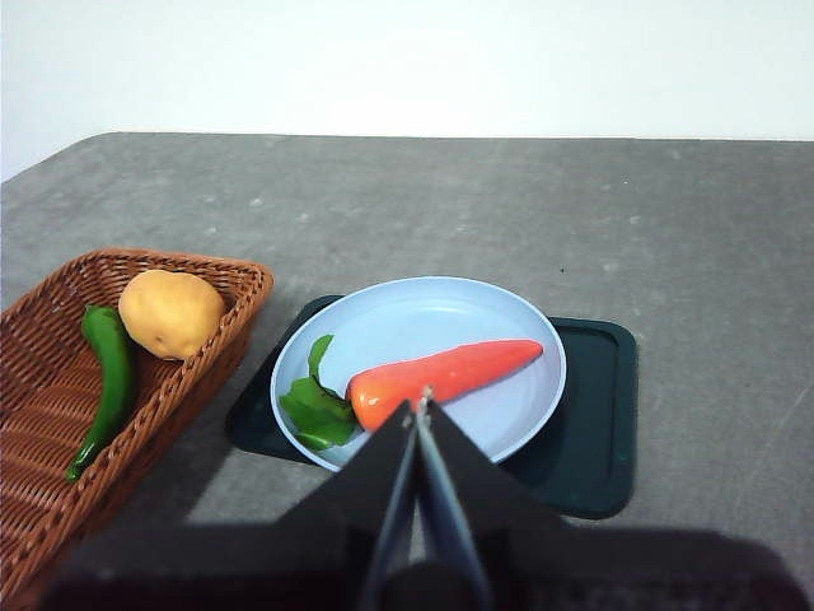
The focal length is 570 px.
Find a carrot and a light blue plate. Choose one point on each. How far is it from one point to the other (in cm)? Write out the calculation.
Carrot: pixel (439, 374), depth ≈ 36.7 cm
Light blue plate: pixel (421, 313), depth ≈ 45.5 cm
Gap across the image ≈ 3.9 cm
Depth gap = 45.5 − 36.7 = 8.8 cm
Straight-line distance = √(gap across the image² + depth gap²) = √(3.9² + 8.8²) = 9.6 cm
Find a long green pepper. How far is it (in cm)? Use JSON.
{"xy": [107, 369], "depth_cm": 40.2}
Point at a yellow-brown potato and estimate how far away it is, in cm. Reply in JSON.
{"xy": [171, 313], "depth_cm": 40.1}
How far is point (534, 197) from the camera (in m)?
0.606
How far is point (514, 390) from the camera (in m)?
0.384
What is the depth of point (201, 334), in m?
0.402
